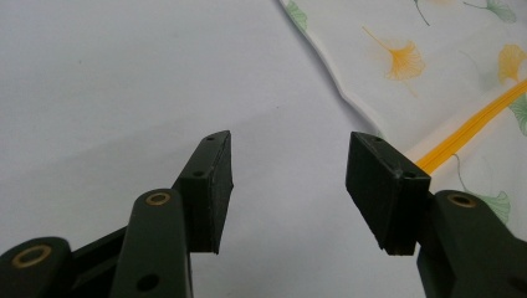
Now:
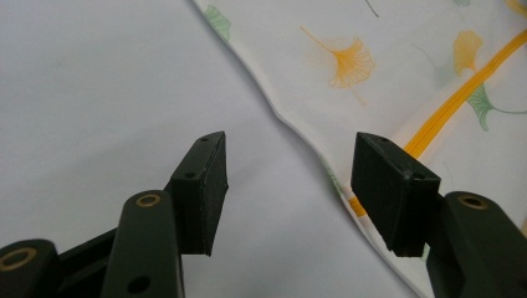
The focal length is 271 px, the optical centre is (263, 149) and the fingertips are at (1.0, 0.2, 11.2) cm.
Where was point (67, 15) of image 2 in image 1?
out of view
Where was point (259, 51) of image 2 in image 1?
[328, 42]
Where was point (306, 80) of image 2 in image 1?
[366, 70]
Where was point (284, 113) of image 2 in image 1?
[348, 94]
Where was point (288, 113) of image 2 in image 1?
[352, 95]
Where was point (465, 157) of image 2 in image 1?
[504, 156]
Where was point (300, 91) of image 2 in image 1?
[361, 78]
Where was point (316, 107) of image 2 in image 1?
[375, 94]
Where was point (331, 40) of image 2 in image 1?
[388, 40]
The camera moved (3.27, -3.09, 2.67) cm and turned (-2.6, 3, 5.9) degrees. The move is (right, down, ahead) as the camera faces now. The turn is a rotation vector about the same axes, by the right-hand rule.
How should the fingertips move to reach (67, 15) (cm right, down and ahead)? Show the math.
In image 1: out of view, so can't triangulate
Depth ~ 14.8 cm
Right of the camera = (x - centre x) * depth / focal length = (67 - 263) * 14.8 / 271 = -10.7 cm
Down from the camera = (y - centre y) * depth / focal length = (15 - 149) * 14.8 / 271 = -7.3 cm
From the fingertips = (right, down, depth) - fingertips = (-10.7, -7.3, 14.8) - (1.0, 0.2, 11.2) = (-11.7, -7.5, 3.6) cm
Between the fingers? no
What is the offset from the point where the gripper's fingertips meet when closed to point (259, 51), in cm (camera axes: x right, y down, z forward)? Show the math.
In image 1: (328, 42)
Lens distortion: small
With the camera's turn undone = (328, 42) rotated by (2.6, -3, -5.9) degrees = (302, 23)
Disparity in x = 302 - 259 = 43 px
Pixels from centre = 302 - 263 = 39 px
Depth = (focal length * move right - pixels from centre * move ahead) / disparity = (271 * 3.27 - 39 * 2.67) / 43 = (886.17 - 104.13) / 43 = 782.04 / 43 = 18.2 cm
Right of the camera = (x - centre x) * depth / focal length = (259 - 263) * 18.2 / 271 = -0.3 cm
Down from the camera = (y - centre y) * depth / focal length = (51 - 149) * 18.2 / 271 = -6.6 cm
From the fingertips = (right, down, depth) - fingertips = (-0.3, -6.6, 18.2) - (1.0, 0.2, 11.2) = (-1.3, -6.8, 7.0) cm
Between the fingers? no
